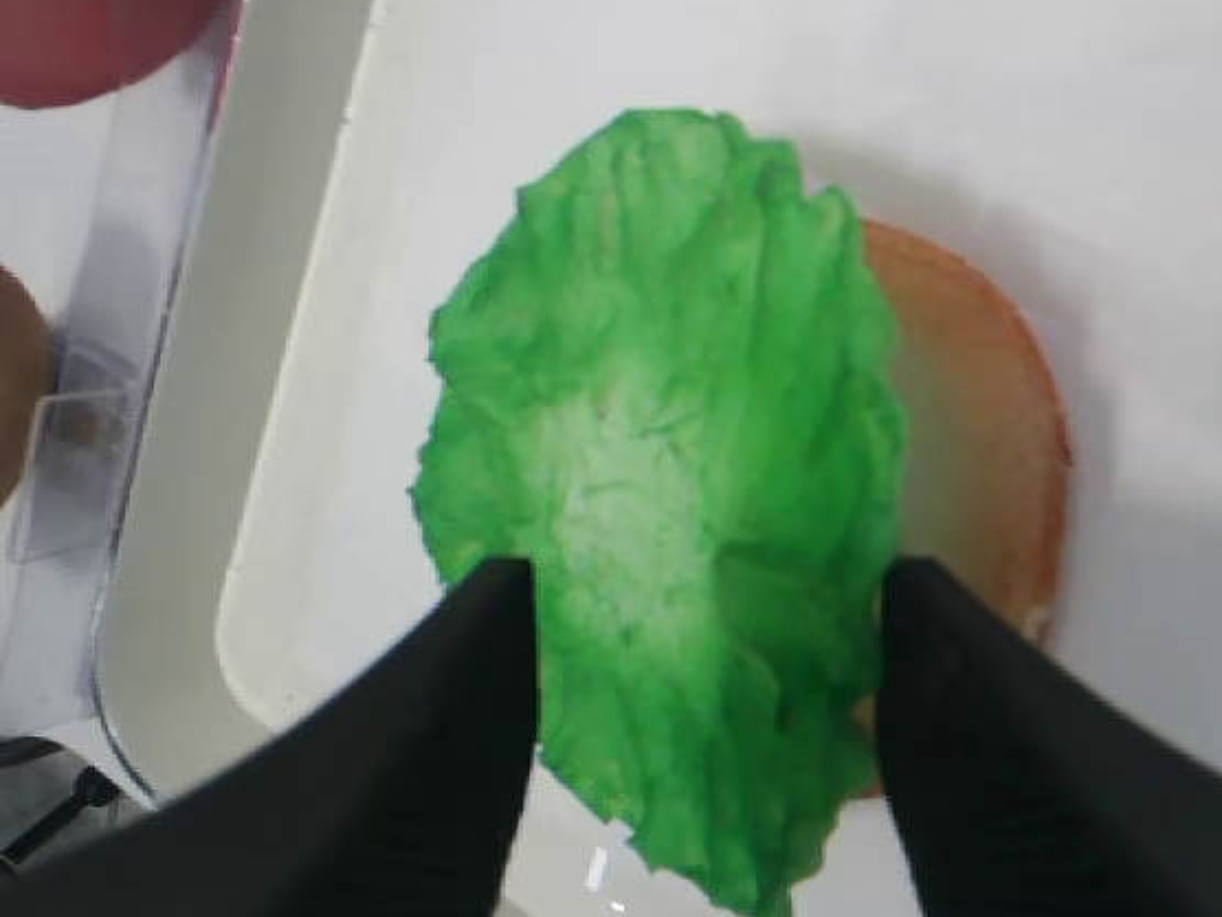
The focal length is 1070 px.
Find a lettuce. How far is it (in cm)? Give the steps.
Position in the image: (671, 418)
Endpoints: (625, 822), (692, 112)
Size in the image = sqrt((692 - 625)^2 + (822 - 112)^2) = 713 px
True size ≈ 8.2 cm
Distance from the camera = focal length * true size / size in the image = 1070 * 8.2 / 713 = 12.3 cm
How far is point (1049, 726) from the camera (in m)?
0.08
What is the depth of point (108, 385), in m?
0.26
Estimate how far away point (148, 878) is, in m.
0.06
